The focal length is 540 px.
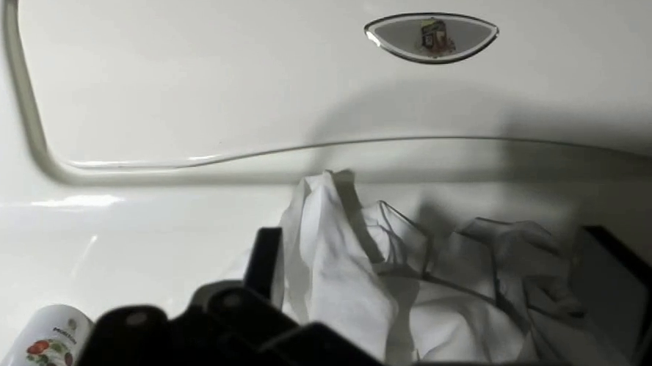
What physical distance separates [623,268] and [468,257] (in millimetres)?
239

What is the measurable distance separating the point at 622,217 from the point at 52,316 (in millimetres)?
400

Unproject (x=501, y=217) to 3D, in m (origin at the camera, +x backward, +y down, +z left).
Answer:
(-0.376, 0.024, -0.122)

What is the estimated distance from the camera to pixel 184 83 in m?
0.36

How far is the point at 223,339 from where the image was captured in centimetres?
10.6

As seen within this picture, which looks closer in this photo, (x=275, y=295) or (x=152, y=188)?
(x=275, y=295)

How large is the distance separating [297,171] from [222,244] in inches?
2.79

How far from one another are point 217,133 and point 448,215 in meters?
0.17

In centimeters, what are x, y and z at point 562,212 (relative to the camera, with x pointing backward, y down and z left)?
(-38.1, 2.1, -16.7)

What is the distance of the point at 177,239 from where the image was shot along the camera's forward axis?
36.1 cm

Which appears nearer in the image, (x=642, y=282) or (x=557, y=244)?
(x=642, y=282)

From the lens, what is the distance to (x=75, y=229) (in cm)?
35.5

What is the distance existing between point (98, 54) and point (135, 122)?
51mm

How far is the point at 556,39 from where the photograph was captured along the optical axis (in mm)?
382

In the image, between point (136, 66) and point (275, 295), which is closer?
point (275, 295)

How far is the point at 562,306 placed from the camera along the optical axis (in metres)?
0.38

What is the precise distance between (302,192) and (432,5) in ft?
0.53

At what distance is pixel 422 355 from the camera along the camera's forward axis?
0.33 m

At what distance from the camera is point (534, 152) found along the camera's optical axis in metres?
0.38

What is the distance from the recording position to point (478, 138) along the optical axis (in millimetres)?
375

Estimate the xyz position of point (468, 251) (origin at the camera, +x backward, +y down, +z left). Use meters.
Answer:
(-0.369, 0.047, -0.097)
